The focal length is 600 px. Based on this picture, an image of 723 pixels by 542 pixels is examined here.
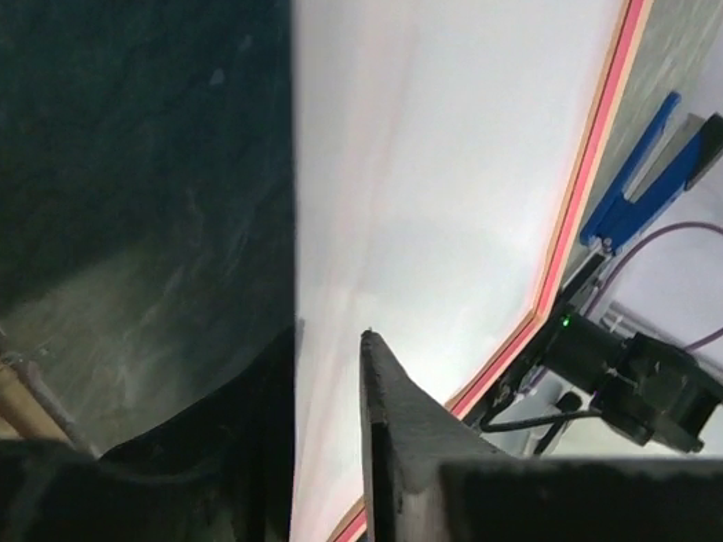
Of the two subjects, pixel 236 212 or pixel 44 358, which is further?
pixel 236 212

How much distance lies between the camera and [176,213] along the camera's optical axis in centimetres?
15.1

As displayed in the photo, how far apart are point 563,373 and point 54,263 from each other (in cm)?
51.5

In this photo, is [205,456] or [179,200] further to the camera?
[179,200]

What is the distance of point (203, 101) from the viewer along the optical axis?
0.457ft

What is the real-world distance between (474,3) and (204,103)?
10.9cm

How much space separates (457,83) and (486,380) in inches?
11.01

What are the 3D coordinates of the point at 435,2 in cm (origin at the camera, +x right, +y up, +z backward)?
(2.3, 8.4, -18.5)

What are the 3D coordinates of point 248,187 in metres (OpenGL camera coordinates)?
(-0.032, 0.023, -0.166)

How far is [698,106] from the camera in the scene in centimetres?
65.0

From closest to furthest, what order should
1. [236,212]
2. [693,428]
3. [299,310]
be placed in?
[236,212], [299,310], [693,428]

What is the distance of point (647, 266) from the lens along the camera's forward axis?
0.820m

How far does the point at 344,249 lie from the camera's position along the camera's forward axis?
22.1cm

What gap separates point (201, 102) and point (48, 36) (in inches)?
1.52

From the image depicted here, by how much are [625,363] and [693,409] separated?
6.3 centimetres

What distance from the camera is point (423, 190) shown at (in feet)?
0.795

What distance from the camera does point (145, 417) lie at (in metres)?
0.182

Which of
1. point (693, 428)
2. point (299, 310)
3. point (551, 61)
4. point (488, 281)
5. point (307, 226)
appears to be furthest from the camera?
point (693, 428)

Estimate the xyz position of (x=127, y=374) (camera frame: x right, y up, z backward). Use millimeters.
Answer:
(-66, -29, -166)

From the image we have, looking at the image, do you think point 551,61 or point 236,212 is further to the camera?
point 551,61

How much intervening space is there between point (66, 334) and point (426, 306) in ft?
0.643

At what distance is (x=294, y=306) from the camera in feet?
0.707

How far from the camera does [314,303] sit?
22.4 centimetres
